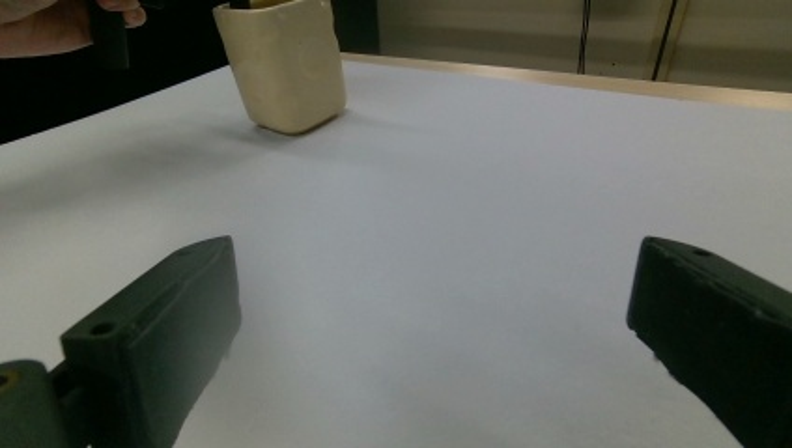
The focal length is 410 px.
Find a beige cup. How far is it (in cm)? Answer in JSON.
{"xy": [279, 36], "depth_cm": 32.2}
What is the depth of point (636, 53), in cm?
126.2
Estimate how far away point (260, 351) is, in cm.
18.8
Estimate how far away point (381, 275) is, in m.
0.22
